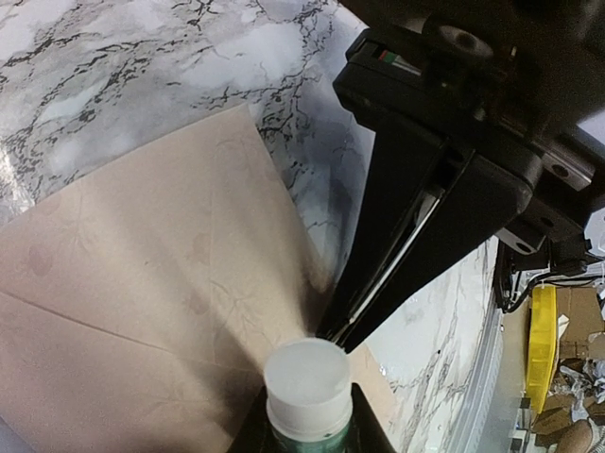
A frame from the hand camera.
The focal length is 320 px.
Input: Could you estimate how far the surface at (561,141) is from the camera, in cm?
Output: 7.1
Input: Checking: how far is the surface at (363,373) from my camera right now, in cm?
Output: 13.4
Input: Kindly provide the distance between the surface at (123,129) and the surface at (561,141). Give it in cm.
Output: 12.5
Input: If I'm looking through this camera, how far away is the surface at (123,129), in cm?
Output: 7.4
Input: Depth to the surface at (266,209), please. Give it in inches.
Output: 4.2
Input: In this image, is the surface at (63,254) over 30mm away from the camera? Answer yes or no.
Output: Yes
